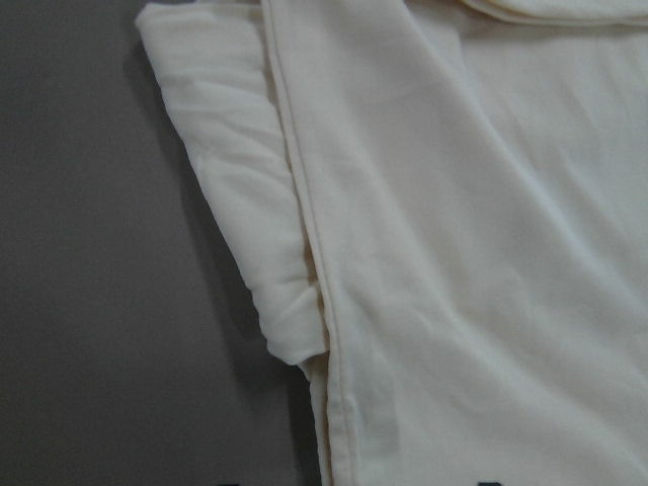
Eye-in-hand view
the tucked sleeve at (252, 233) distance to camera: 16.5 centimeters
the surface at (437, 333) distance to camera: 18.1 centimeters
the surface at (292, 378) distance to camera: 17.7 centimeters
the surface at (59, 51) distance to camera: 17.1 centimeters
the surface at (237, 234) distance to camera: 16.5 centimeters
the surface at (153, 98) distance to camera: 17.7 centimeters
